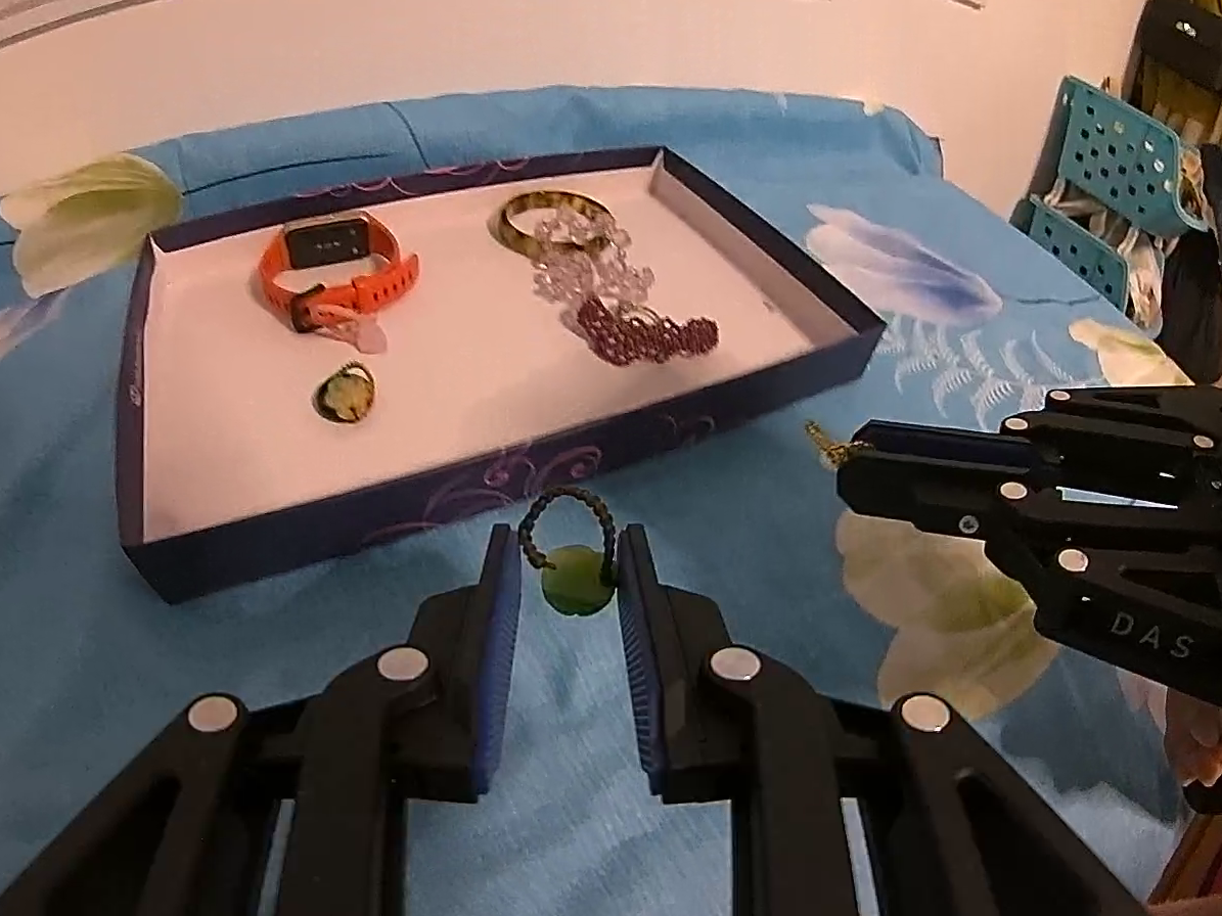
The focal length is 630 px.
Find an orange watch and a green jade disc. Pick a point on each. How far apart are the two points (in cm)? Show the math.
Orange watch: at (352, 235), depth ~ 28.2 cm
Green jade disc: at (573, 586), depth ~ 11.9 cm
Difference across the image ~ 15.1 cm
Depth difference = 28.2 - 11.9 = 16.3 cm
Distance = sqrt(difference across the image**2 + depth difference**2) = sqrt(15.1**2 + 16.3**2) = 22.2 cm
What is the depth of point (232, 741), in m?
0.061
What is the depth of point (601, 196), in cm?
35.9
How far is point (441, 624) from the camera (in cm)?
9.3
